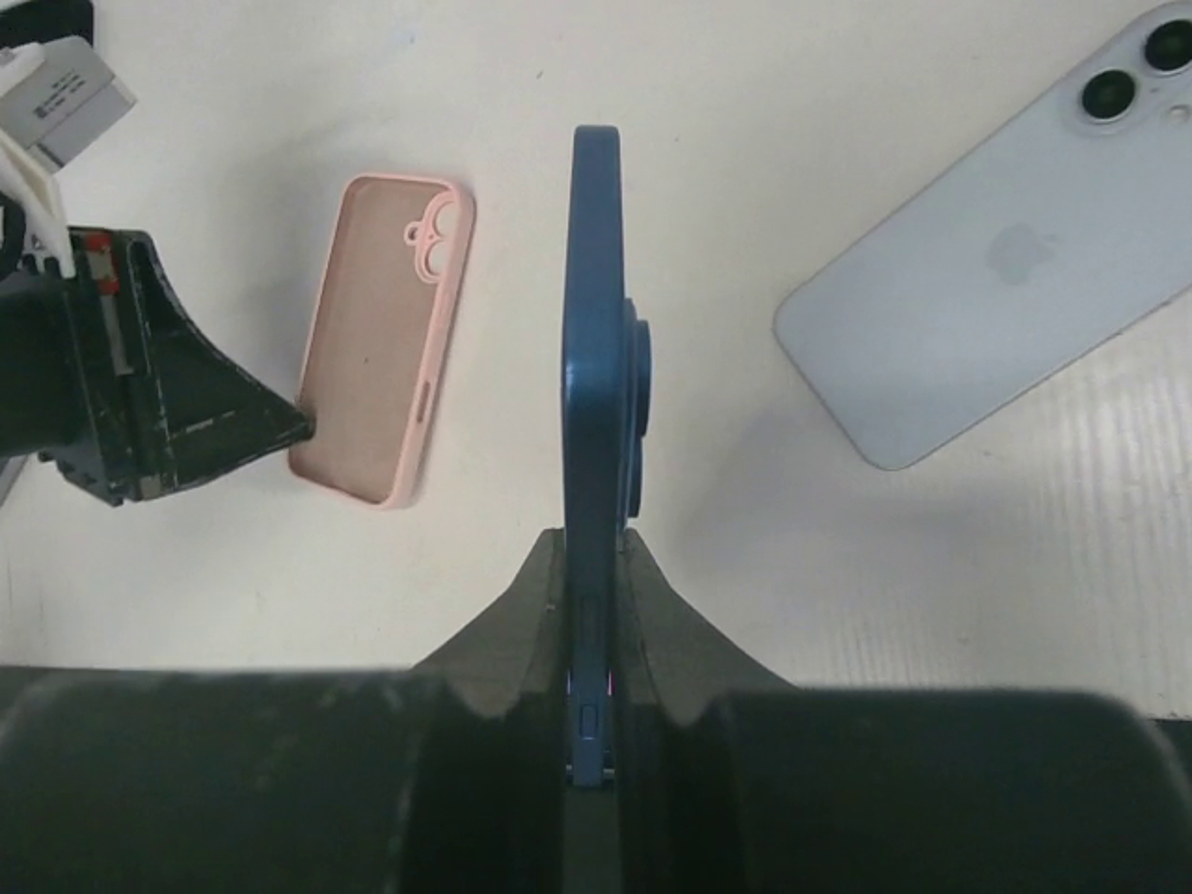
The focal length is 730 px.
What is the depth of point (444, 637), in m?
0.327
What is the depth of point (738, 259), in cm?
26.4
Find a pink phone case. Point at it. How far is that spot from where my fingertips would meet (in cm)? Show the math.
Where the fingertips would meet: pixel (591, 542), depth ≈ 14.9 cm
Pink phone case: pixel (403, 231), depth ≈ 33.5 cm
Forward = object depth - fingertip depth = 33.5 - 14.9 = 18.6 cm
Right of the fingertips ≈ -8.9 cm
Down from the fingertips ≈ -12.2 cm
Total distance = √(forward² + right² + down²) = √(18.6² + (-8.9)² + (-12.2)²) = 24.0 cm
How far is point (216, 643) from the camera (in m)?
0.399
